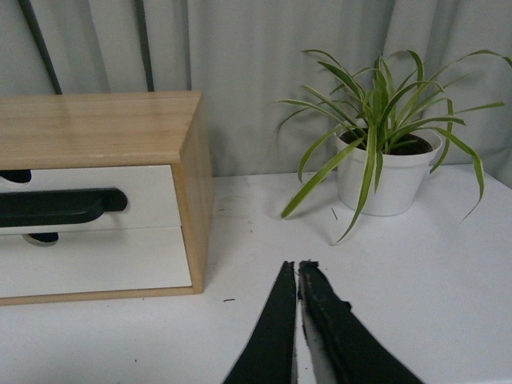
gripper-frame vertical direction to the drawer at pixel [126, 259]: Down.
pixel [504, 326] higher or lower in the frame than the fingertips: Lower.
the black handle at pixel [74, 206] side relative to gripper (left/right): Left.
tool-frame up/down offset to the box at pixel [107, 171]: Down by 7.1 cm.
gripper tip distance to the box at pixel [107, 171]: 27.8 cm.
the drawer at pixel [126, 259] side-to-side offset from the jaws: Left by 16.8 cm.
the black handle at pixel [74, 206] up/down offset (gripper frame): Down by 9.7 cm.
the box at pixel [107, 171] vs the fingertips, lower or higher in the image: Higher.
